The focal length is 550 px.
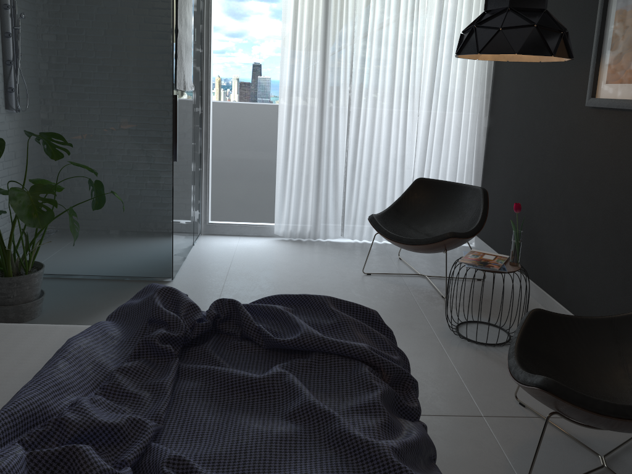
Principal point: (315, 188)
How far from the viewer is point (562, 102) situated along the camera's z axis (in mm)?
3510

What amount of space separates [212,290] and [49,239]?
1.16 metres

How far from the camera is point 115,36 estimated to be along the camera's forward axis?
346 centimetres

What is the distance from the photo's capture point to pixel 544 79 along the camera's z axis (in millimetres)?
3781

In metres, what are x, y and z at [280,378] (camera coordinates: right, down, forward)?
(-0.10, 0.52, 1.50)

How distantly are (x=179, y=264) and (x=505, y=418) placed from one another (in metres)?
2.50

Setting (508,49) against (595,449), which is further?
(508,49)

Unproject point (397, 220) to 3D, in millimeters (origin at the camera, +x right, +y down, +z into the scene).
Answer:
(631, 246, 4235)

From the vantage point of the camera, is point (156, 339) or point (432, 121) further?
point (432, 121)

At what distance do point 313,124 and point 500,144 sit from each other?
1575 mm

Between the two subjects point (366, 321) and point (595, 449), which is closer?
point (366, 321)

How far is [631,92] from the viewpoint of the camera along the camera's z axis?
280cm

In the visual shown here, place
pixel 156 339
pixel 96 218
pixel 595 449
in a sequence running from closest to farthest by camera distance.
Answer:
pixel 156 339 → pixel 595 449 → pixel 96 218

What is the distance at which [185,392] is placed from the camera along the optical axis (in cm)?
151

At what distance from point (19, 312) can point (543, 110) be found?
11.5ft

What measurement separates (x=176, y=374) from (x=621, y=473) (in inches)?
67.0

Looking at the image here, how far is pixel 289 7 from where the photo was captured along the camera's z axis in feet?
14.9

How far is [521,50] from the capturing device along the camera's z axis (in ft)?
8.59

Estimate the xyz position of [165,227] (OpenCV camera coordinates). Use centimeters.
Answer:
(-102, 27, 370)

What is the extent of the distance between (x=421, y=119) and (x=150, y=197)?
2.44m

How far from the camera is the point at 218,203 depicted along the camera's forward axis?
4.96 meters

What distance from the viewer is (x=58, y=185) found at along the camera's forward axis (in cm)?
338

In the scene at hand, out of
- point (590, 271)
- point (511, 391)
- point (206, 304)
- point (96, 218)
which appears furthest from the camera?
point (96, 218)
